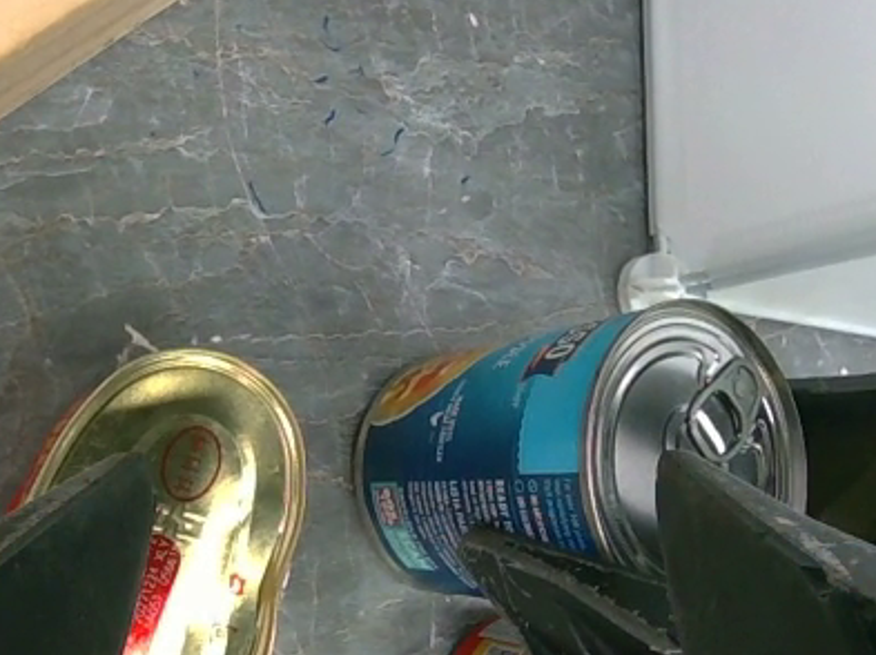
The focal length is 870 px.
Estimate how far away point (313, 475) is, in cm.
28.7
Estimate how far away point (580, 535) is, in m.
0.209
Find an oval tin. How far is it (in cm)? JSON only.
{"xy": [199, 411], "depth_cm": 22.7}
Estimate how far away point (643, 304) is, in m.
0.365
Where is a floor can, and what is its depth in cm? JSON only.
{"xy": [536, 437], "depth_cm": 22.2}
